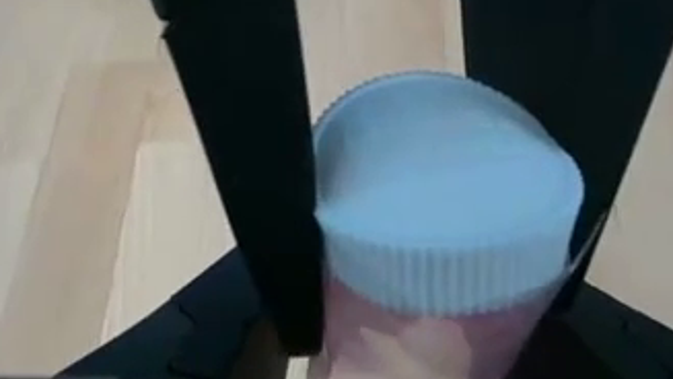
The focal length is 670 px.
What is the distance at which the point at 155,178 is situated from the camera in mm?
297

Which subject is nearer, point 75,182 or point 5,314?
point 5,314

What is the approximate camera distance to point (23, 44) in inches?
13.81

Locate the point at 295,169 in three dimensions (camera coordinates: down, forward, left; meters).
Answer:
(-0.002, 0.061, 0.004)

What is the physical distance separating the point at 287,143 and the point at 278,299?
1.9 centimetres

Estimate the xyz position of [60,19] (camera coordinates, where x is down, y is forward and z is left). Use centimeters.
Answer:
(-9.3, 35.3, 15.1)

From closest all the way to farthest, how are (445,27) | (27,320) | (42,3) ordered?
(27,320) → (445,27) → (42,3)

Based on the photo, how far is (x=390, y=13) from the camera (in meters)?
0.312

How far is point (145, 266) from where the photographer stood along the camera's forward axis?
0.917 feet

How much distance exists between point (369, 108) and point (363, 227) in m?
0.015

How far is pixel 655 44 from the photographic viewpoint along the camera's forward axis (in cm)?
6.4

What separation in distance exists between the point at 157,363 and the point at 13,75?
32.9cm

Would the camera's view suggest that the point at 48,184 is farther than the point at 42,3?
No

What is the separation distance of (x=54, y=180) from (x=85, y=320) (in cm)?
7.3

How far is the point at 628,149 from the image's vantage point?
0.225ft

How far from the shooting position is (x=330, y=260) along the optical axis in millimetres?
66

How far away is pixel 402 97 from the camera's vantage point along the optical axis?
2.75 inches

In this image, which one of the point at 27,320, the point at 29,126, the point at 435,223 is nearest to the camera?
the point at 435,223

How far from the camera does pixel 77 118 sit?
32.1 cm

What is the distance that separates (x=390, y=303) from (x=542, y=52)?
0.031 metres

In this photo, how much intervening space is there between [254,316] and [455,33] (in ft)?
0.819

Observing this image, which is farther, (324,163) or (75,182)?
(75,182)

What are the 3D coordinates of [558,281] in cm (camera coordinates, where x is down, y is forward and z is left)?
(0.9, 6.6, -2.2)
